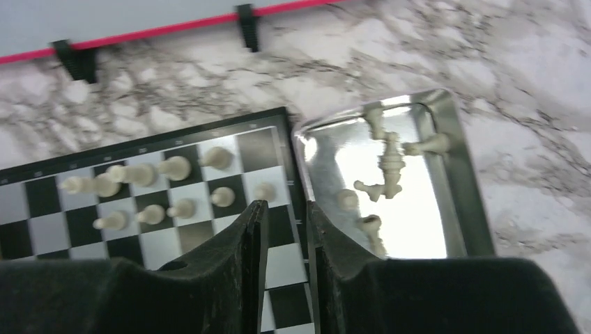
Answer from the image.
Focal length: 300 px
Please say whether the grey tray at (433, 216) lies to the right of the robot's hand.
A: Yes B: No

A: Yes

Please say whether the cream-white pawn at (175, 166) lies to the right of the robot's hand.
A: No B: Yes

A: No

Please say whether the board at (48, 216) lies to the right of the robot's hand.
A: Yes B: No

B: No

